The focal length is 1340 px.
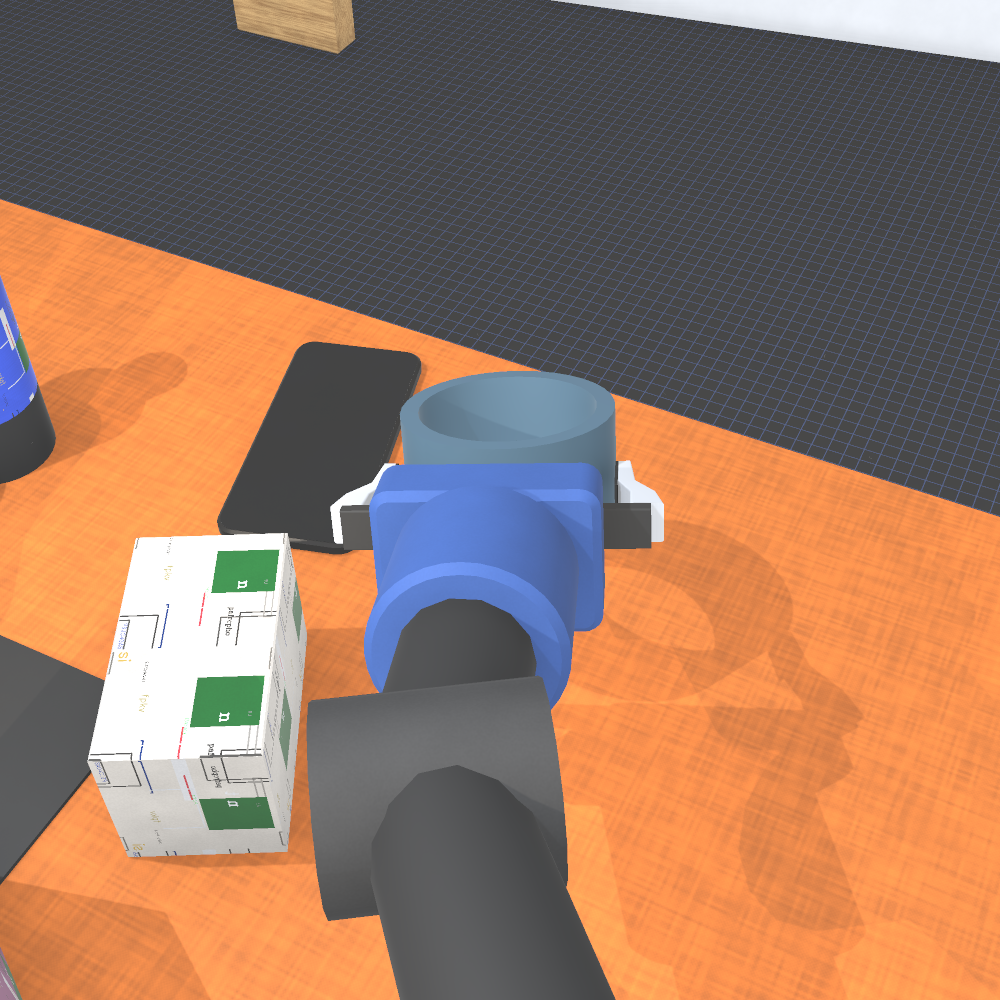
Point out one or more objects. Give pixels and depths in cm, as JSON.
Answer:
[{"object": "box", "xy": [203, 697], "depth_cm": 53.8}]

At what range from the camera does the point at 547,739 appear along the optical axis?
34.7 cm

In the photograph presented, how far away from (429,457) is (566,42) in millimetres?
2649

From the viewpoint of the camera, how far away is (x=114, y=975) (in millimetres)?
536

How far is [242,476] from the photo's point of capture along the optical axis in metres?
0.721

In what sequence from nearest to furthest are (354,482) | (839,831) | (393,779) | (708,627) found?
(393,779) < (839,831) < (708,627) < (354,482)

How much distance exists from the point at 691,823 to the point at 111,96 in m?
2.649

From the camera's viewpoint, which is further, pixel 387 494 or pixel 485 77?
pixel 485 77

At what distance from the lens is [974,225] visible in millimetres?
2475

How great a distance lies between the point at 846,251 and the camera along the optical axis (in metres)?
2.426

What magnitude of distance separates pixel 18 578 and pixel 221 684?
0.197m

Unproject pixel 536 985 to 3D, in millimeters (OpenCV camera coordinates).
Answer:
(7, 99, 274)

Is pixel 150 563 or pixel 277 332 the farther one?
pixel 277 332

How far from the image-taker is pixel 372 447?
73.5 centimetres

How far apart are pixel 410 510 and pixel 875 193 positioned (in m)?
2.279

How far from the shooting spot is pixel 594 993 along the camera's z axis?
0.278 meters

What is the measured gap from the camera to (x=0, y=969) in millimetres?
497

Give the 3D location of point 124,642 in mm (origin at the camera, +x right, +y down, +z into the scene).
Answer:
(-157, 59, 558)
